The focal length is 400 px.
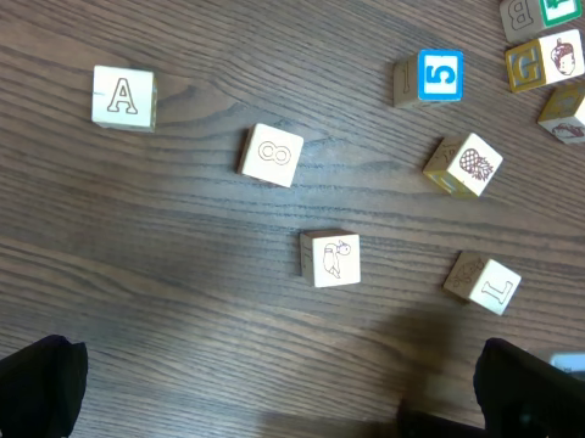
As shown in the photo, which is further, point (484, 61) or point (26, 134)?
point (484, 61)

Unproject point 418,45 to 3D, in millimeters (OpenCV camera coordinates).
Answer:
(86, -119, 276)

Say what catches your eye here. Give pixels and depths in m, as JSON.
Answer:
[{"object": "owl cube", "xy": [330, 259], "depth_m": 0.241}]

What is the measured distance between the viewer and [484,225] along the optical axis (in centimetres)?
30.1

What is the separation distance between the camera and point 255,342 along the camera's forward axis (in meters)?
0.27

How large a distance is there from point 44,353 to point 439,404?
29.9cm

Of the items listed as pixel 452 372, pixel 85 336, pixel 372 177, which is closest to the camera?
pixel 85 336

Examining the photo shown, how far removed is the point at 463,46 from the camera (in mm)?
284

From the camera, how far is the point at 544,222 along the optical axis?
314mm

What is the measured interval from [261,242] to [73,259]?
0.382 ft

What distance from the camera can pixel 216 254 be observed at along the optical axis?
0.832ft

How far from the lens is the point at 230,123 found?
0.816 feet

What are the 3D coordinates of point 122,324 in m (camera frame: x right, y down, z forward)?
(-0.107, 0.067, 0.243)

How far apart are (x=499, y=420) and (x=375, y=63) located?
0.773ft

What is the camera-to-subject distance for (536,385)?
0.07m

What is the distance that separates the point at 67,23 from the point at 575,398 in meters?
0.28

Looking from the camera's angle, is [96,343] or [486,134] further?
[486,134]

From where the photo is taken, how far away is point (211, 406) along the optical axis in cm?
26.2
